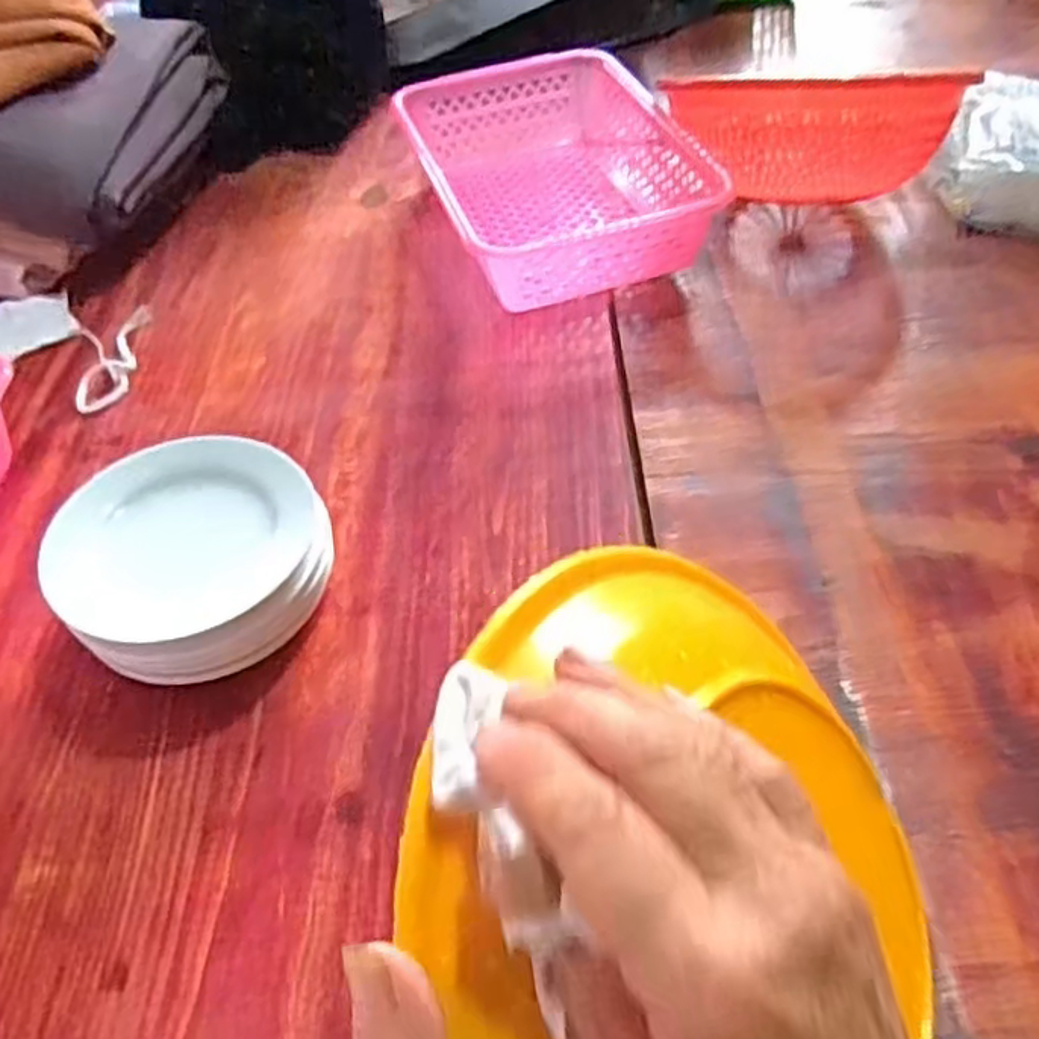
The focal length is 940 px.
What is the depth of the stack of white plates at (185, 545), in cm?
53.7
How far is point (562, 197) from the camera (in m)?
0.797
